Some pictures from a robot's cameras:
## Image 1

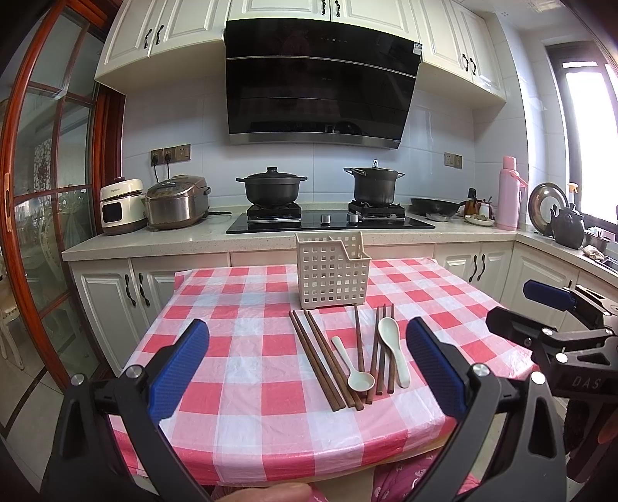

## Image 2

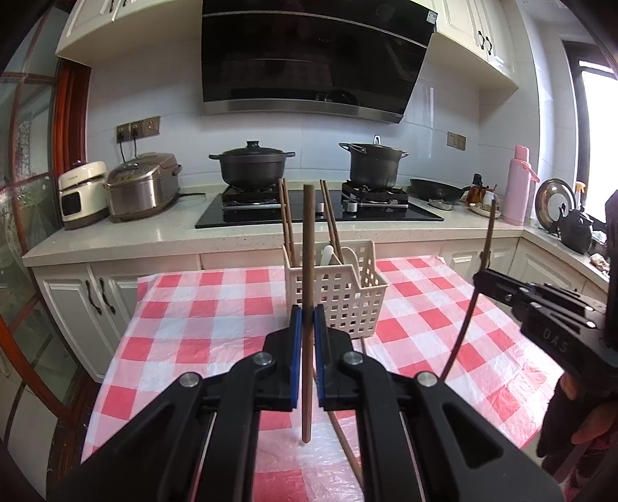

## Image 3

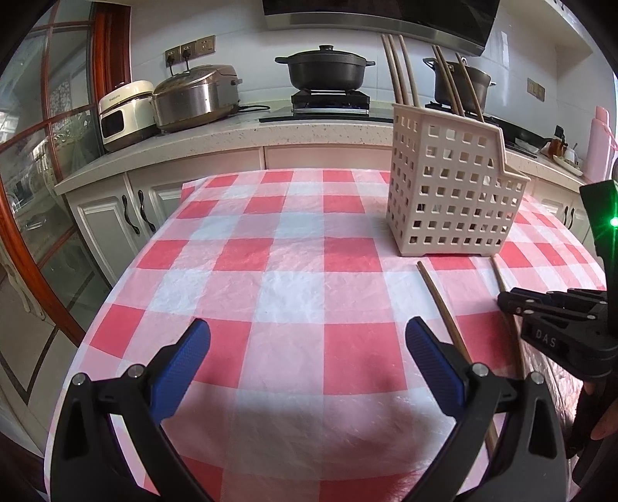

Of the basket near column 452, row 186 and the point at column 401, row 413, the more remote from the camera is the basket near column 452, row 186.
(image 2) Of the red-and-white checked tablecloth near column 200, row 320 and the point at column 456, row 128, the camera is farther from the point at column 456, row 128.
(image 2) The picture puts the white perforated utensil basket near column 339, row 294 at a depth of 0.32 m.
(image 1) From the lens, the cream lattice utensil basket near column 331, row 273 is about 0.47 m away.
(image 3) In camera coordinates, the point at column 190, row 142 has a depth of 0.41 m.
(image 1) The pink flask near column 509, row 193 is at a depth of 0.86 m.
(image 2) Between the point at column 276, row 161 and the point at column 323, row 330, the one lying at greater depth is the point at column 276, row 161.
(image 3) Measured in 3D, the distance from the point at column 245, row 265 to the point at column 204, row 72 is 0.66 m.
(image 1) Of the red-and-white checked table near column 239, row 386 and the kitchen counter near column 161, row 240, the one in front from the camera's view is the red-and-white checked table.
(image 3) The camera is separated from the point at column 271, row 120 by 0.45 m.
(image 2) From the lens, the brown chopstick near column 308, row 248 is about 0.12 m away.
